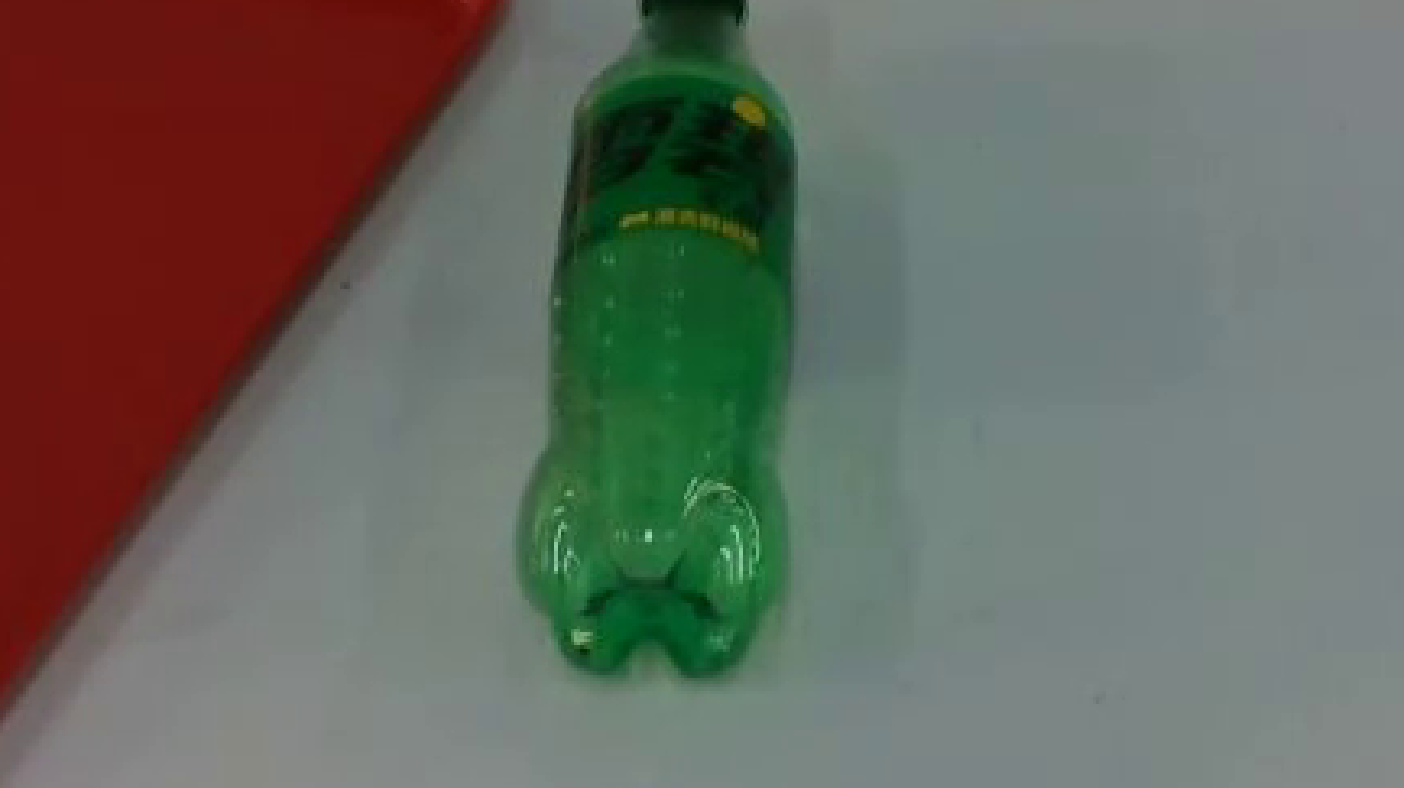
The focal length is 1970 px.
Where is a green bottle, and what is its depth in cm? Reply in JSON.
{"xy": [650, 533], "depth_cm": 43.9}
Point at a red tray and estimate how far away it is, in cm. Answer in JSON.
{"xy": [131, 40], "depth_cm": 62.6}
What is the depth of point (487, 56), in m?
0.620
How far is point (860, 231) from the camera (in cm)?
56.5
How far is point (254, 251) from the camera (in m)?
0.560
